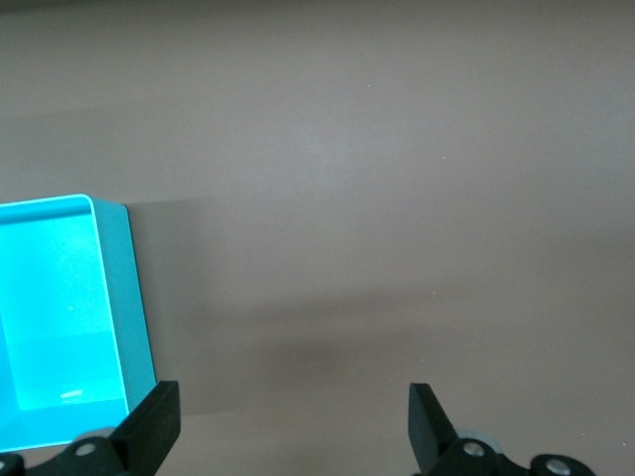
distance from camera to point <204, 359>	60 centimeters
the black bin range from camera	not in this picture
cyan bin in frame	yes
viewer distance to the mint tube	mint tube not found
